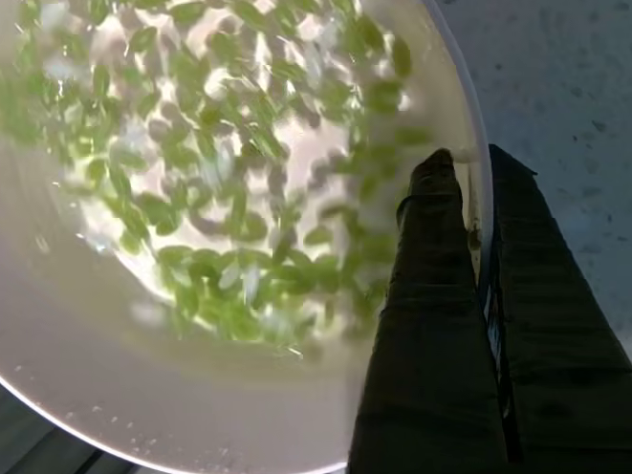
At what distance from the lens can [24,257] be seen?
0.169 metres

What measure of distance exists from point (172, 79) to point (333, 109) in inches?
1.48

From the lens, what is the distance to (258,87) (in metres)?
0.136

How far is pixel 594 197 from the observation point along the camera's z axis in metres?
0.119

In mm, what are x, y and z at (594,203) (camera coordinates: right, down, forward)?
(57, -7, 119)

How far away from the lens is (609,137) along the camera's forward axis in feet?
0.370

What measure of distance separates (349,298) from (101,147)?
0.069 metres

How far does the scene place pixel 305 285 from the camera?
0.149 m

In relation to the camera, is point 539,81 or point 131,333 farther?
point 131,333

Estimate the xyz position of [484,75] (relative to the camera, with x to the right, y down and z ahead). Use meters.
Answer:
(0.033, -0.032, 0.118)

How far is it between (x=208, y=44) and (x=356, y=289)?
0.063 meters

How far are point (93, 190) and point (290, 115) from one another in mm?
57

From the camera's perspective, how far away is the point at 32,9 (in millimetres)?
145

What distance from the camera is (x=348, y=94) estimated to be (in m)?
0.130

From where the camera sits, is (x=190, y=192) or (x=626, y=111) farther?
(x=190, y=192)

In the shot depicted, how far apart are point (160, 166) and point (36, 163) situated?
0.106ft

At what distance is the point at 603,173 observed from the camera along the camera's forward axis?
11.6 centimetres

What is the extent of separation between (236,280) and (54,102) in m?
0.060

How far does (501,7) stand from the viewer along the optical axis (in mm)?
111

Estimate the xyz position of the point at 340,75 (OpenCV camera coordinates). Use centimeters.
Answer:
(0.5, -3.4, 12.9)
